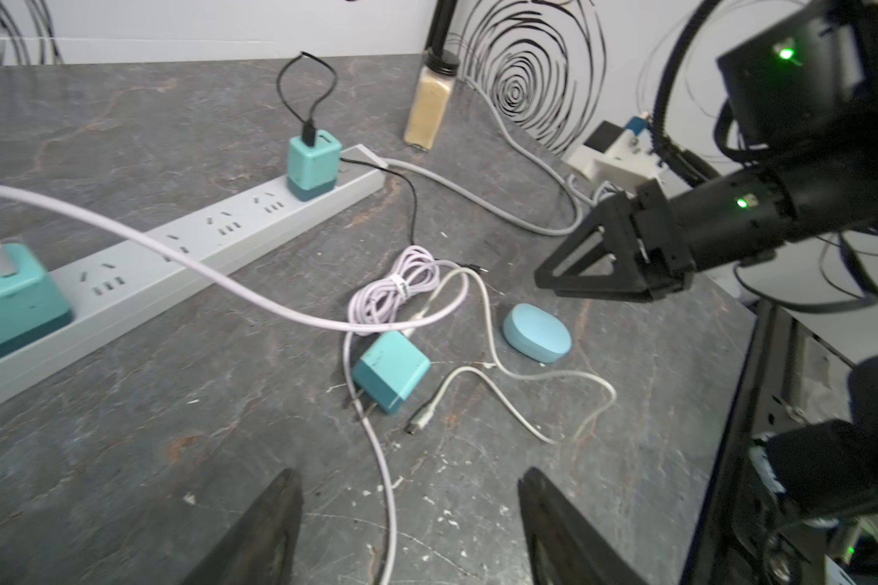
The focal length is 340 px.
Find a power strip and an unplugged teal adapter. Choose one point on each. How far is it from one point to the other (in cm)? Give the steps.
Power strip: at (125, 284), depth ≈ 22.0 cm
Unplugged teal adapter: at (392, 366), depth ≈ 23.8 cm
Offset in the image plane ≈ 18.0 cm
Depth offset = 23.8 - 22.0 = 1.8 cm
Distance = √(offset in the image plane² + depth offset²) = √(18.0² + 1.8²) = 18.1 cm
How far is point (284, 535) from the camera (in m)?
0.082
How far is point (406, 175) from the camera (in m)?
0.429
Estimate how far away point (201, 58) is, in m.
0.483
